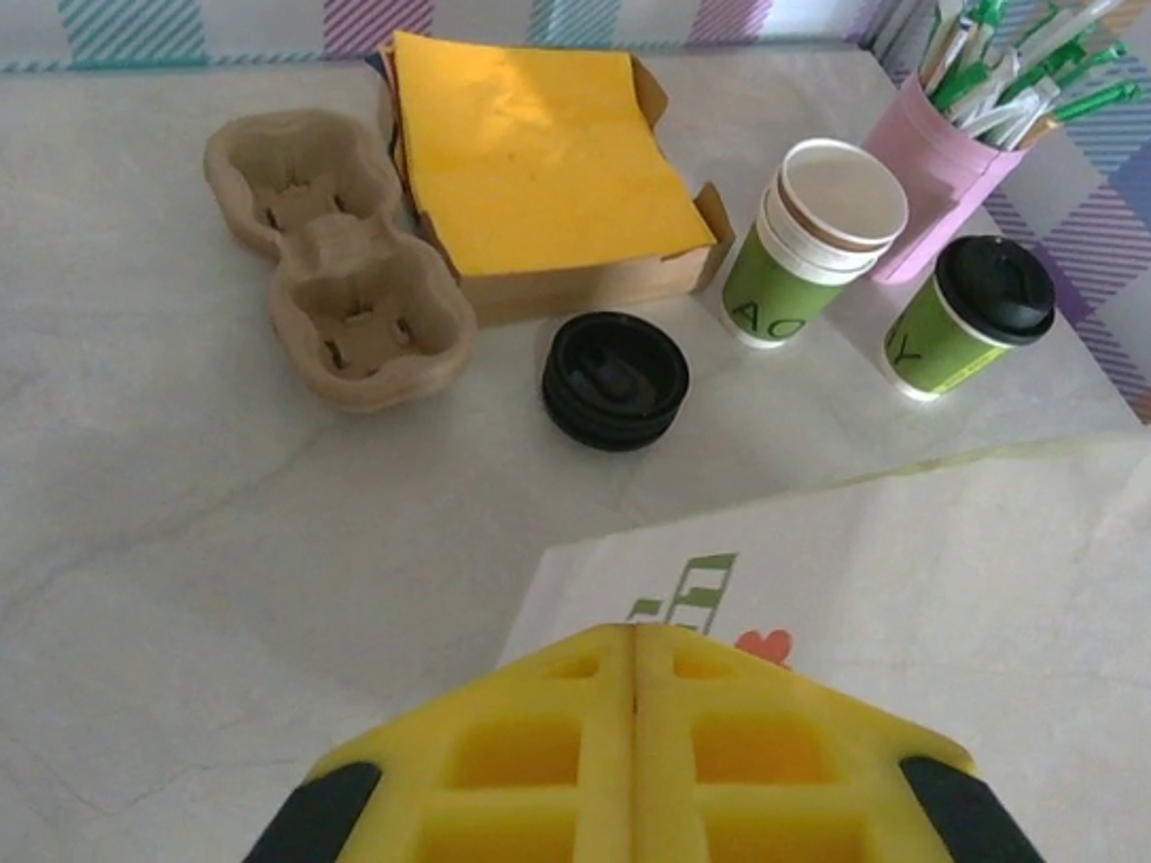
Input: To decrease the gap between the pink cup and the brown pulp cup carrier by moving only the pink cup, do I sweep it left or right in the image?
Output: Left.
Input: Which way should the bag at (1001, 599) slide to get closer to the centre of the photo, right or left?
Output: Left.
Input: To move the round black lid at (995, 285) farther from the middle of the picture, which way would it have to go, left or right?
Output: Right.
Input: Sweeping upward from the bottom border of the picture, would the pink cup be reached after the brown pulp cup carrier?
Output: Yes.
